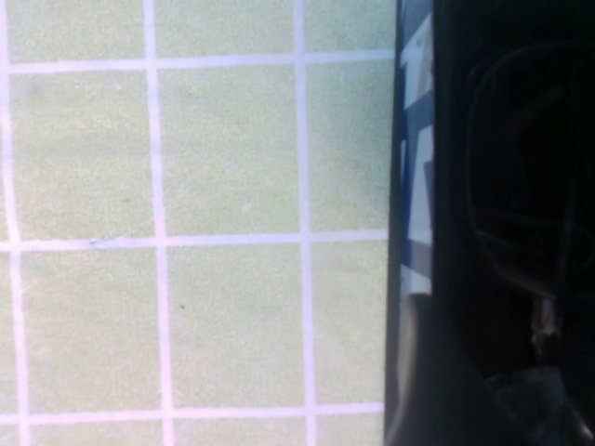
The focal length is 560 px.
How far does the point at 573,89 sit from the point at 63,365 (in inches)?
6.14

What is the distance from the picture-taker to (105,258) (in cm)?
15.7

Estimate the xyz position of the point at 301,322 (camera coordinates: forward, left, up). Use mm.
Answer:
(157, -2, -25)

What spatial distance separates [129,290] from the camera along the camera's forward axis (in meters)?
0.158

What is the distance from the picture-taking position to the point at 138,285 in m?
0.158

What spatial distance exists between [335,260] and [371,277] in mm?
11

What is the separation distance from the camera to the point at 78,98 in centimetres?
15.5

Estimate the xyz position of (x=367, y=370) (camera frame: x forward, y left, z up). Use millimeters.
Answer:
(158, -20, -38)

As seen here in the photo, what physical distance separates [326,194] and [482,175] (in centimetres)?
4.1

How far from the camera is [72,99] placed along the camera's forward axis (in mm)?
155

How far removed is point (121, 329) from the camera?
15.8 cm

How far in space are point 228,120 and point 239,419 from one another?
0.084m

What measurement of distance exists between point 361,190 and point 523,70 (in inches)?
2.04

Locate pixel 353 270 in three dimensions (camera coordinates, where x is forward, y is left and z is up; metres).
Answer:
(0.156, -0.016, -0.010)

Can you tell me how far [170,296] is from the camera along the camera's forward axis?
158 millimetres

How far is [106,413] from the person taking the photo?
6.30 inches

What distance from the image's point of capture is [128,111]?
0.508 feet

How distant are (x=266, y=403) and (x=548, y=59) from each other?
11.9cm
